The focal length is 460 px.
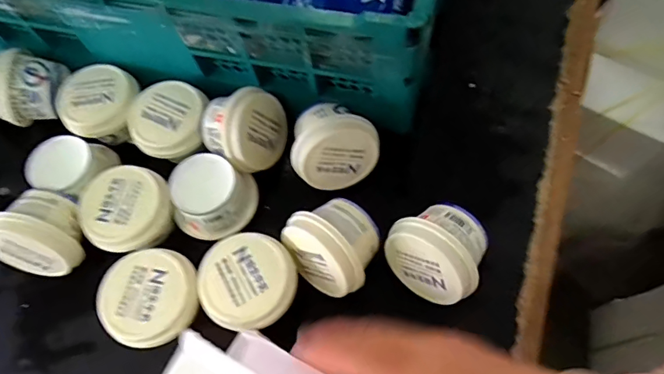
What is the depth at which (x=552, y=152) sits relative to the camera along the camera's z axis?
1.636 ft

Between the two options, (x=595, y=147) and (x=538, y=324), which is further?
(x=595, y=147)

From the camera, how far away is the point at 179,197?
0.441m

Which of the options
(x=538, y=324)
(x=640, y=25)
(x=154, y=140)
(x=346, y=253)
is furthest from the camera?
(x=640, y=25)

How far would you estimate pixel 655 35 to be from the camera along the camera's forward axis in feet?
2.597

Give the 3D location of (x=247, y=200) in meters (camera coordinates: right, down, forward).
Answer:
(-0.088, 0.014, 0.480)

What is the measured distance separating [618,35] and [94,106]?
866 millimetres

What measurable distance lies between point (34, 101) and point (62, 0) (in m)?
0.128

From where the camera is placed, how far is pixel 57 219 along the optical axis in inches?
17.36

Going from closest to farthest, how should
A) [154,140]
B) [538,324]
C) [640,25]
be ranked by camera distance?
[538,324]
[154,140]
[640,25]

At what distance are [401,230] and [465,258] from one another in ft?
0.190

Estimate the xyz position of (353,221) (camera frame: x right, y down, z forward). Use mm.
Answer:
(19, 30, 411)

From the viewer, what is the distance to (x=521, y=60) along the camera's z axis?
1.793 ft

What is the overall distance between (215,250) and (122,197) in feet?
0.367

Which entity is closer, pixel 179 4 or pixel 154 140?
pixel 179 4

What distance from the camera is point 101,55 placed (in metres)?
0.518

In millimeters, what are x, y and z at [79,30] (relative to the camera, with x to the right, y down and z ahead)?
(-267, -166, 487)

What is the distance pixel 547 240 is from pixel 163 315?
1.235ft

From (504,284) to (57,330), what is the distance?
447 millimetres

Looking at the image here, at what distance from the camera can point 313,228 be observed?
394 mm

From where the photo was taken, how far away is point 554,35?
0.555m

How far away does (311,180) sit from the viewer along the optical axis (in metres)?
0.462

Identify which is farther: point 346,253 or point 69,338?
point 69,338
